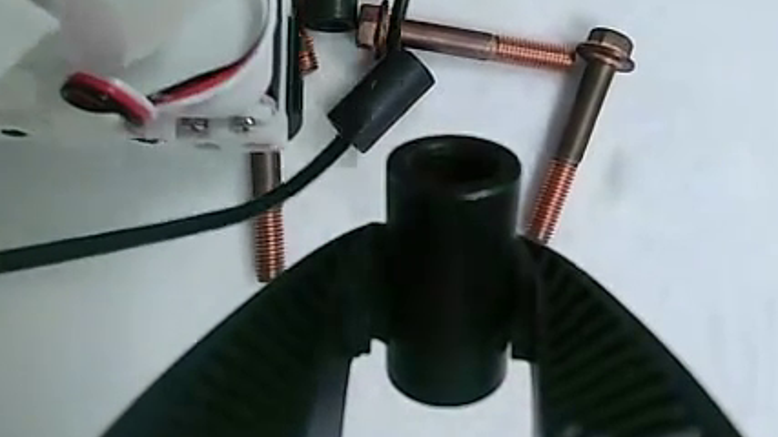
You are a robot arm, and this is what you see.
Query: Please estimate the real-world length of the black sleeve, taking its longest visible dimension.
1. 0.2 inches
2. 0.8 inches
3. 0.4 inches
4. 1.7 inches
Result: 4
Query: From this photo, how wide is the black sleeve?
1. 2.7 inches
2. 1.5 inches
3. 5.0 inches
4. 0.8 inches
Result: 4
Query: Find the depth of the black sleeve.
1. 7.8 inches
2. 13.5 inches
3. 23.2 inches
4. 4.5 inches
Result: 4
